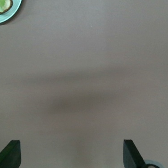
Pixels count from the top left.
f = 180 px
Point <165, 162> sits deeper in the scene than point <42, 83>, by 10.5 cm.
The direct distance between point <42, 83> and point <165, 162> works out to 55.3 cm.
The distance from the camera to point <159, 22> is 53.4 cm.
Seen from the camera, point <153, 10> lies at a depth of 52.4 cm.
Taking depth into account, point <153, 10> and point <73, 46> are 27.0 cm apart.
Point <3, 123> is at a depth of 60.8 cm.
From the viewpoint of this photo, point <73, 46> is 54.4 cm away.
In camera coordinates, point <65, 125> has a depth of 61.9 cm.
